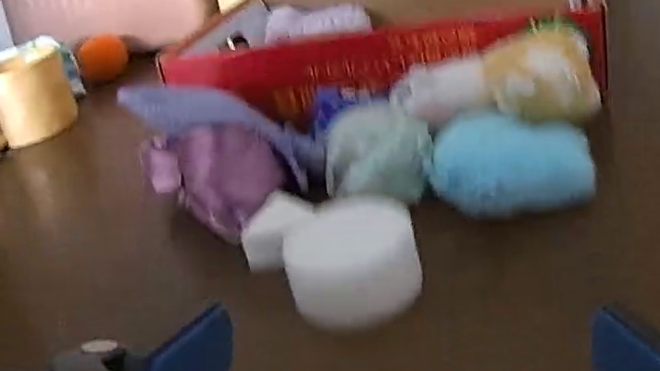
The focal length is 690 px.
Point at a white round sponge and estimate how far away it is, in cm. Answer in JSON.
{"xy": [354, 261], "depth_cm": 28.8}
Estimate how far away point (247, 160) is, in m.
0.372
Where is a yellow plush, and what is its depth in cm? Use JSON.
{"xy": [539, 62], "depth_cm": 36.4}
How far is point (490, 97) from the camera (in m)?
0.407
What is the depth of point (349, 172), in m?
0.368
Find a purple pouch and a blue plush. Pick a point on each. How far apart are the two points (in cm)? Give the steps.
Purple pouch: pixel (219, 178), depth ≈ 36.8 cm
Blue plush: pixel (511, 164), depth ≈ 34.4 cm
Offset in the image plane ≈ 15.5 cm
Depth offset = 36.8 − 34.4 = 2.4 cm
Total distance = √(offset in the image plane² + depth offset²) = √(15.5² + 2.4²) = 15.7 cm
